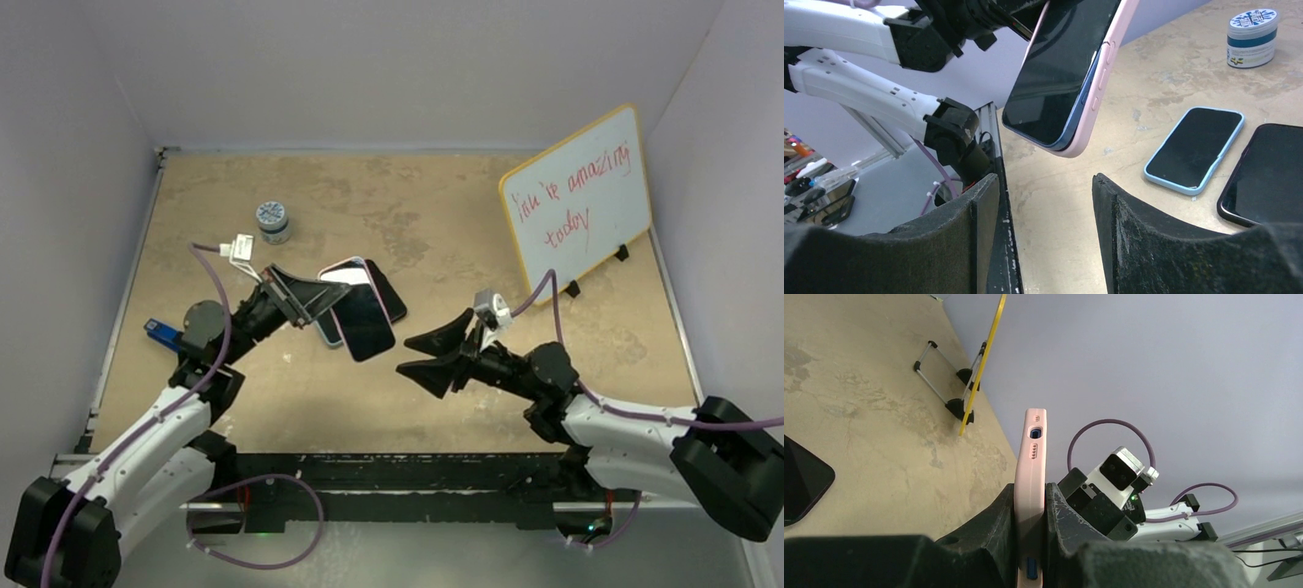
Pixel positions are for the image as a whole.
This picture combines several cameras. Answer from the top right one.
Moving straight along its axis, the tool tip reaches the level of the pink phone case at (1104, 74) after 3.9 cm.
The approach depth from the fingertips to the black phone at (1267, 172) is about 8.0 cm.
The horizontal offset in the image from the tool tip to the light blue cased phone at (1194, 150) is 19.2 cm right.
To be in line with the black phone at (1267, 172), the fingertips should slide 24.1 cm right.
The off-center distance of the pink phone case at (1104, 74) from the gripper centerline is 3.1 cm right.
